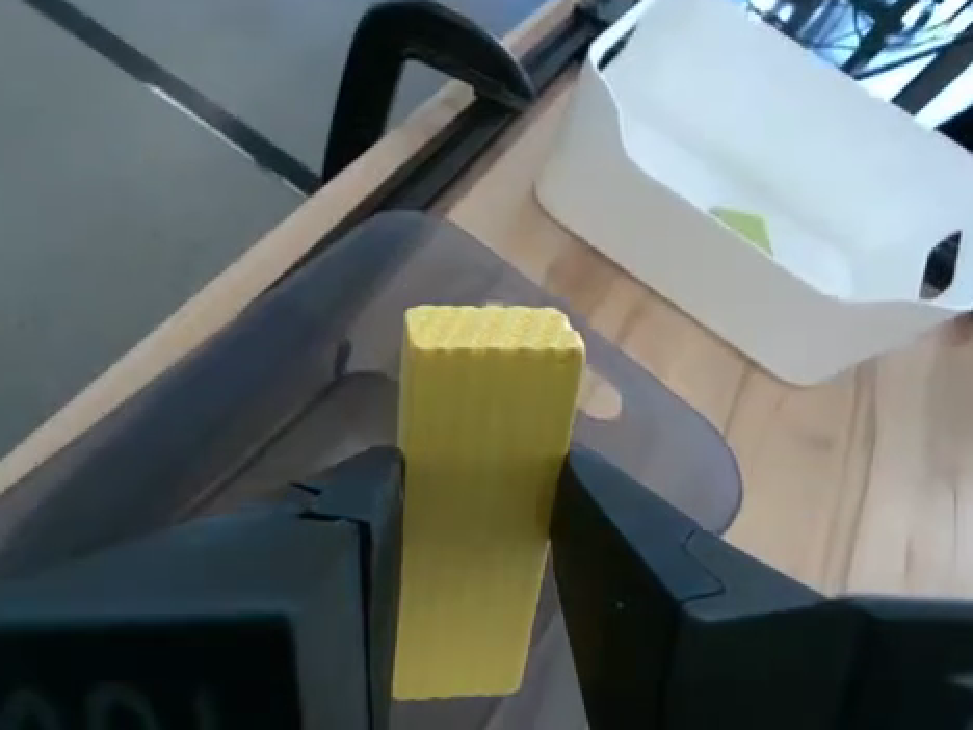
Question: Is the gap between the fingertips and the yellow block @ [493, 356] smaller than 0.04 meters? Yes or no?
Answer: yes

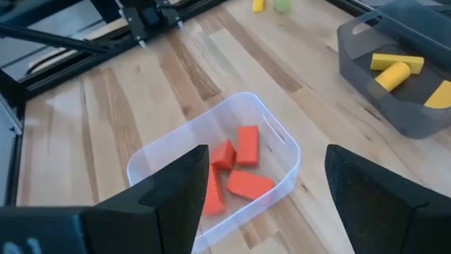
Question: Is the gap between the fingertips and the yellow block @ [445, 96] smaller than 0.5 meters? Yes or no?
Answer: yes

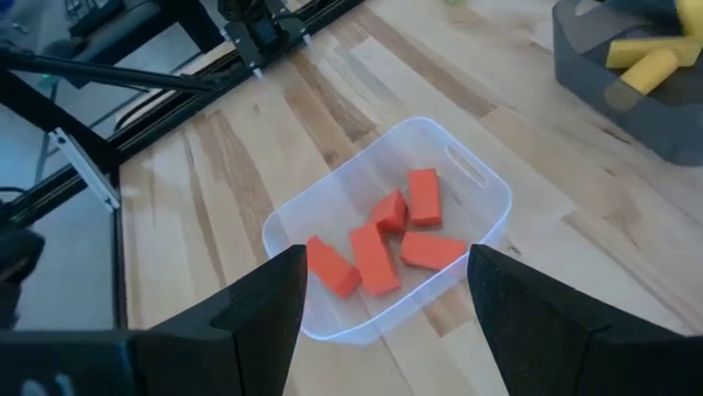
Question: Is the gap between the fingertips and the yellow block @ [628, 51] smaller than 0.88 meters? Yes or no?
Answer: yes

